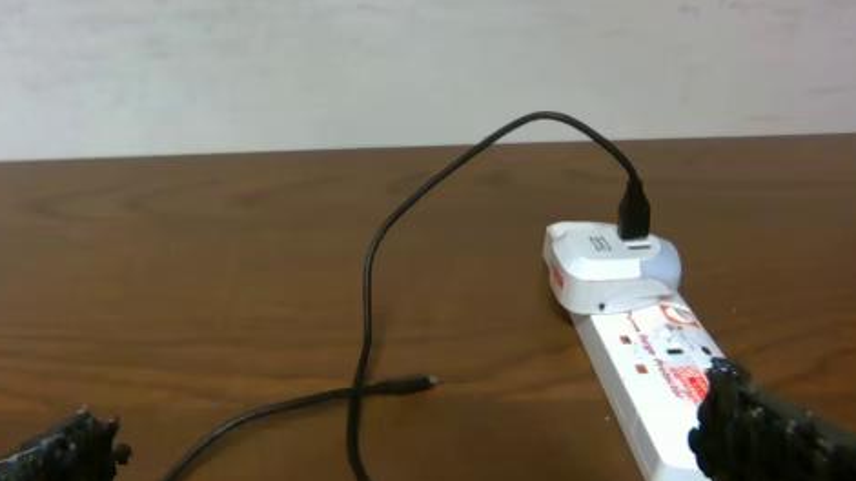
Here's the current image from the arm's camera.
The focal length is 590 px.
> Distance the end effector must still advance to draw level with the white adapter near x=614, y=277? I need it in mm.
That'd be 213 mm.
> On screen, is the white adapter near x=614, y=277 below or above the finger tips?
The white adapter near x=614, y=277 appears above the finger tips in the image.
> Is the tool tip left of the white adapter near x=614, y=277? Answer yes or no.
Yes
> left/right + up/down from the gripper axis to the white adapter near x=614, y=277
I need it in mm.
Move 127 mm to the right and 85 mm down.
